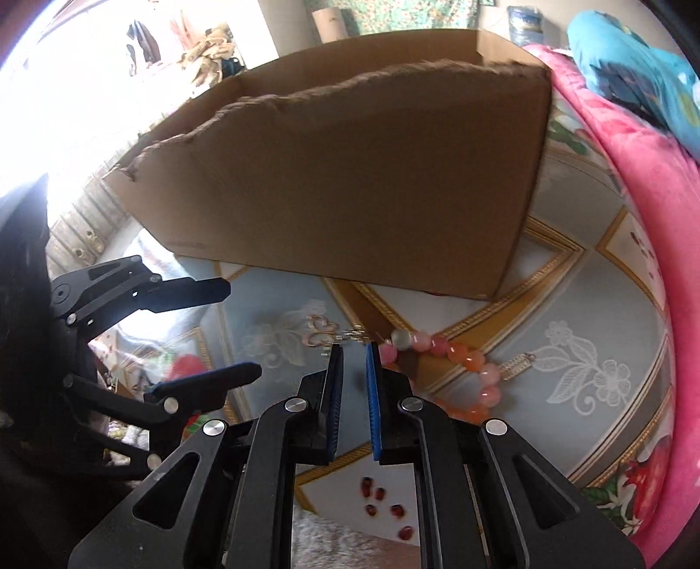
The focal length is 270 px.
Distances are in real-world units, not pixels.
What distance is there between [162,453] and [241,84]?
0.386m

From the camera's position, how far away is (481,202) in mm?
81

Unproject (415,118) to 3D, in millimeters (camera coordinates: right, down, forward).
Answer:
(16, -47, 63)

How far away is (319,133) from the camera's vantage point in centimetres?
7.6

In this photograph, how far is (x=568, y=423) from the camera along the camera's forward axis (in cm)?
7.9

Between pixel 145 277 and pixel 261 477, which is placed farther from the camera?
pixel 145 277

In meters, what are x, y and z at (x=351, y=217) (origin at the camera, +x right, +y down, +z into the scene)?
(-0.003, -0.029, 0.110)

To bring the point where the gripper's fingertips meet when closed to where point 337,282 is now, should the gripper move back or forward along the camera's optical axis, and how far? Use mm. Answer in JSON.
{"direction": "forward", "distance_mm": 32}

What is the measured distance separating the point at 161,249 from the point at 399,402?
0.299 metres

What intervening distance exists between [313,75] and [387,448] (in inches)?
13.19

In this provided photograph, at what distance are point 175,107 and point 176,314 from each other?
7.431 feet

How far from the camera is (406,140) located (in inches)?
2.77

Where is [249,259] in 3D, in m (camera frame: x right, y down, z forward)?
(-0.076, -0.020, 0.177)

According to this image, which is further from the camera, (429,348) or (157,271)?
(157,271)

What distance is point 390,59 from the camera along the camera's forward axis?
196 millimetres

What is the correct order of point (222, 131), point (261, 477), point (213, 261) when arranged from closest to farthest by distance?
point (261, 477)
point (222, 131)
point (213, 261)

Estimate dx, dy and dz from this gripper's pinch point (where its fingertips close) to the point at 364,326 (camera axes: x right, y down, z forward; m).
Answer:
(0.002, -0.016, 0.013)

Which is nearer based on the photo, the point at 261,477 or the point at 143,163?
the point at 261,477

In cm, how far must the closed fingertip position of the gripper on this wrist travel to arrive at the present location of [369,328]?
2.0

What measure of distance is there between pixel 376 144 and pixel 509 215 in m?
0.051

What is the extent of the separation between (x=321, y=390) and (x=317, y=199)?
0.073 m

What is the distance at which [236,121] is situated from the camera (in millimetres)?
77

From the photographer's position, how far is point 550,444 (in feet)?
0.256

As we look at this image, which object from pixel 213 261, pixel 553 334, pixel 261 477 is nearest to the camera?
pixel 261 477

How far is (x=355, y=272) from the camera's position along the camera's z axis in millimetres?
147

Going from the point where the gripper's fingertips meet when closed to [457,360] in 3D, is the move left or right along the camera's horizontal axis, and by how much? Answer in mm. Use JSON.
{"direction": "right", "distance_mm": 47}

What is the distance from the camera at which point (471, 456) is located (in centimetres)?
6.2
